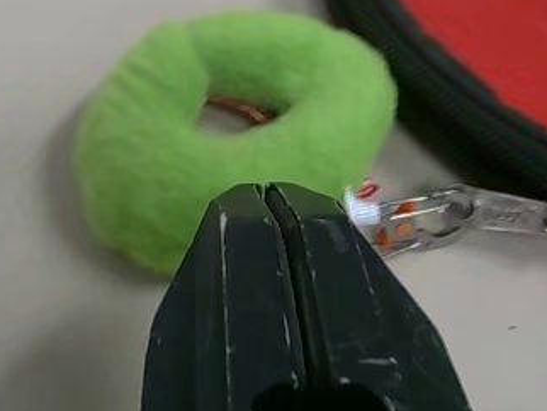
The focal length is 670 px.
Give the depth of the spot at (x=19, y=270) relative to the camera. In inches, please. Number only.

5.2

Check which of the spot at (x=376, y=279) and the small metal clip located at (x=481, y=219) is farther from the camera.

small metal clip located at (x=481, y=219)

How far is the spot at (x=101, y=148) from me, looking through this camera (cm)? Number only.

12.7

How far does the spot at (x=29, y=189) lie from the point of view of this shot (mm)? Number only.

142

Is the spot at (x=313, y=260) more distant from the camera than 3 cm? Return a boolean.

true

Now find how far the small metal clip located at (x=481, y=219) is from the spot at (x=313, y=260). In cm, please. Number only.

8.4

